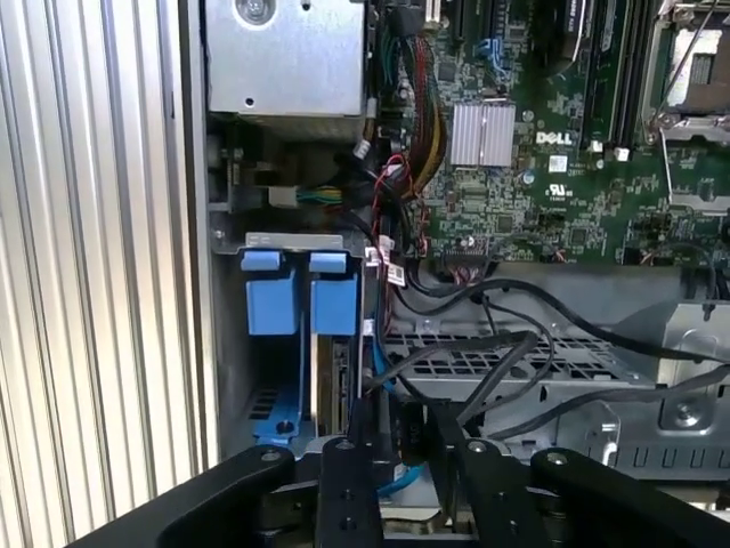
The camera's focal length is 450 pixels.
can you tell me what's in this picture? a black gripper reaches into an open computer case with a green circuit board, bundles of cables, blue plastic parts and a ridged metallic surface off to the left.
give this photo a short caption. a robot gripper working inside an opened desktop computer.
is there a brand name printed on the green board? yes, there is
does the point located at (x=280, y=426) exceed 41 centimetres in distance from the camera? No.
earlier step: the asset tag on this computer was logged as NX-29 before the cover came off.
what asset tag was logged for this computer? the asset tag was logged as NX-29.
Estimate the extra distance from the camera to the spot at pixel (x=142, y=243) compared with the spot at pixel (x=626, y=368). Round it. 6 centimetres.
